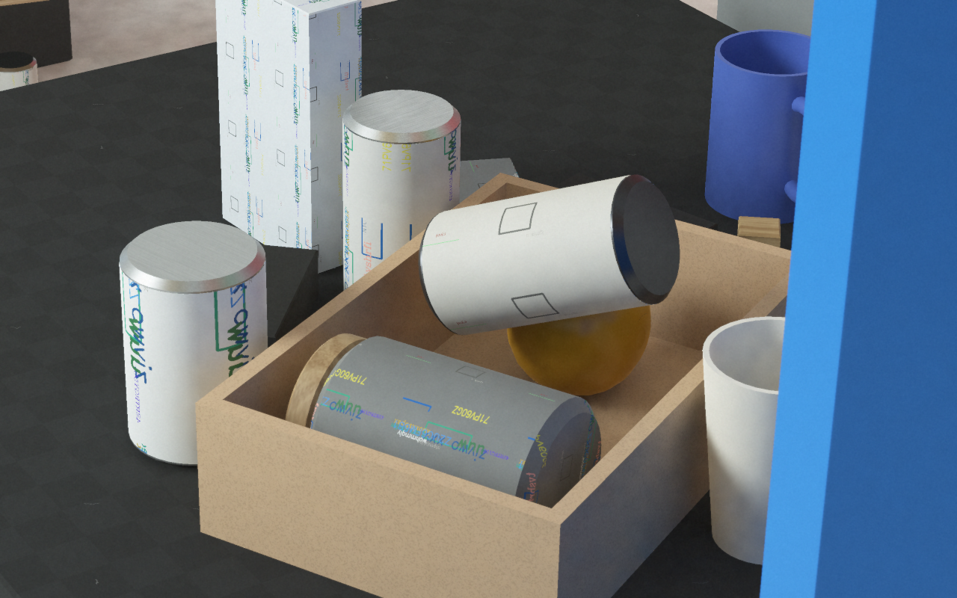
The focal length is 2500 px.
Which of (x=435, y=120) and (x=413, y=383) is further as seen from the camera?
(x=435, y=120)

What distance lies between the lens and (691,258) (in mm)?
1381

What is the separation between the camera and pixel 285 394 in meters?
1.26

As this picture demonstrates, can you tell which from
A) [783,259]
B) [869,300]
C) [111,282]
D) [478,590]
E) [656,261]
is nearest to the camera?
[869,300]

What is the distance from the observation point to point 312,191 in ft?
4.76

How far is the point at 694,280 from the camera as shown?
1386mm

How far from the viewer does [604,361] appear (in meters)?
1.32

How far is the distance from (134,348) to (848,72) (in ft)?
2.48

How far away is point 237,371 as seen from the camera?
123.2 centimetres

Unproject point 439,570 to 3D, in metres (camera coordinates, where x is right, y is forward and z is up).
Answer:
(-0.018, 1.169, -0.127)

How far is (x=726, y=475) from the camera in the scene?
1208mm

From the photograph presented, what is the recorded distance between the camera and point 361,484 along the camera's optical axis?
3.844 ft

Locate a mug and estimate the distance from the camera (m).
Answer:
[757, 123], 1.519 m

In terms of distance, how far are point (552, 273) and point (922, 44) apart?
688 millimetres

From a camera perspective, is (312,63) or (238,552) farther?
(312,63)

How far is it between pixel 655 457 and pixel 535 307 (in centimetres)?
10.9

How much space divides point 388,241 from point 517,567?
0.30 m

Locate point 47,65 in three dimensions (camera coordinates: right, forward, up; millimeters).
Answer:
(-644, 3729, 349)
